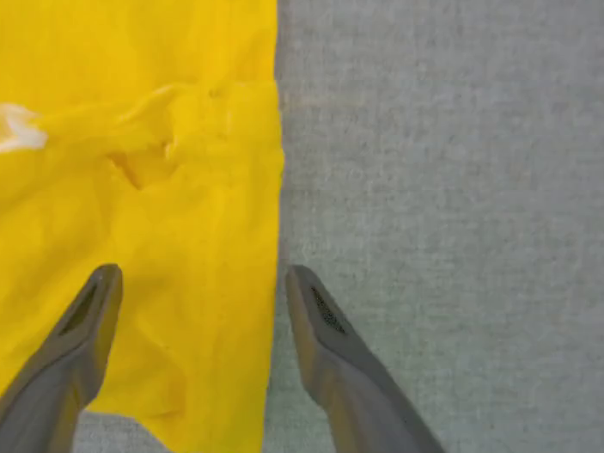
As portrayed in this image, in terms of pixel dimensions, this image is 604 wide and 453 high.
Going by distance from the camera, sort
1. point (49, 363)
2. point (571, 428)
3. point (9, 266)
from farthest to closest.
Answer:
point (571, 428)
point (9, 266)
point (49, 363)

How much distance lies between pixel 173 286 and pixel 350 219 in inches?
1.88

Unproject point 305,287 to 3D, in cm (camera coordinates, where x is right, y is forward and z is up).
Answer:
(0.1, 10.0, -1.4)

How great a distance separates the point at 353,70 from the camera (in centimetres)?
11.6

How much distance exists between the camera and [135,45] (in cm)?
10.4

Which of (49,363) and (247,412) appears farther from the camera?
(247,412)

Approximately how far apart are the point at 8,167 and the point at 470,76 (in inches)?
4.73

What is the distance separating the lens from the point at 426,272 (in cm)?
11.5

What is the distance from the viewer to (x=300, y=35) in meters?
0.114

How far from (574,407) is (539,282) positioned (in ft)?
0.111

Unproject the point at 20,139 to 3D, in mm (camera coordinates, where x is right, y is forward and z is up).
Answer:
(-71, 97, 23)

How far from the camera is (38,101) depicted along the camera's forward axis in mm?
100

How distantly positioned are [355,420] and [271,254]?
4.8 centimetres

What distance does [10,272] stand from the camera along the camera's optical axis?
95 mm

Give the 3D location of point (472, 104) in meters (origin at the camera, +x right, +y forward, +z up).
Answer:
(0.042, 0.120, 0.031)

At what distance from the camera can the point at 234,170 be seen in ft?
0.353

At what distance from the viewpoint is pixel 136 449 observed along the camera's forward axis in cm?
10.2

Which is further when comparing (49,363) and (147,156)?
(147,156)

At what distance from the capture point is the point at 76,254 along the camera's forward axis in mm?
100

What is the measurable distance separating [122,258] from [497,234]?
3.74 inches

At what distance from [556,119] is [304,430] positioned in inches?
4.04

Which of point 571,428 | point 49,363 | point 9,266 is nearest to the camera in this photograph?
point 49,363
